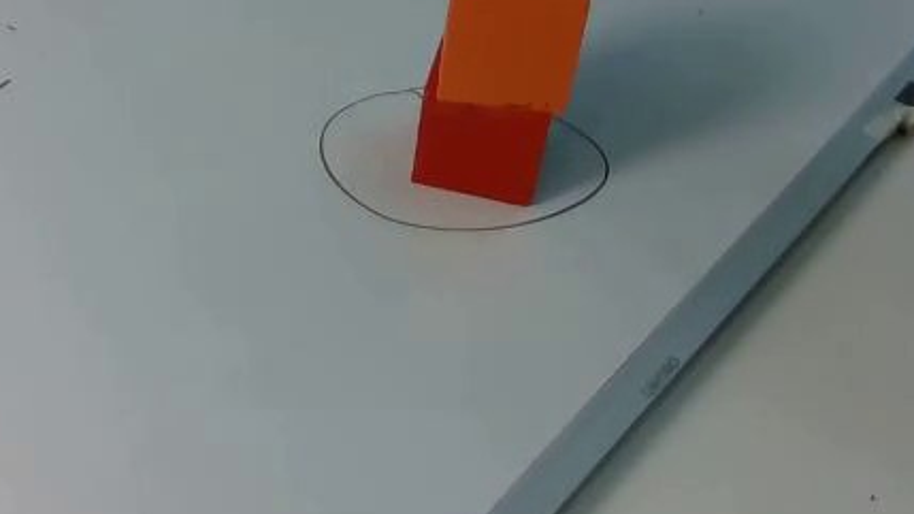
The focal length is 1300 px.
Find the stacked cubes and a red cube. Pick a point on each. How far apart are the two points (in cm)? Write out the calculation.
Stacked cubes: pixel (499, 60), depth ≈ 48.1 cm
Red cube: pixel (482, 152), depth ≈ 51.3 cm
Difference across the image ≈ 3.0 cm
Depth difference = 51.3 − 48.1 = 3.2 cm
Straight-line distance = √(difference across the image² + depth difference²) = √(3.0² + 3.2²) = 4.4 cm
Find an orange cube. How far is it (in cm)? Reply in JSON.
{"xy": [520, 9], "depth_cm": 46.7}
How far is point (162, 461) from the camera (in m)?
0.449
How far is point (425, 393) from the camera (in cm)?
46.9
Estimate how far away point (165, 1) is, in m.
0.621
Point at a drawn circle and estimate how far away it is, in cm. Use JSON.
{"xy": [361, 186], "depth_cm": 53.7}
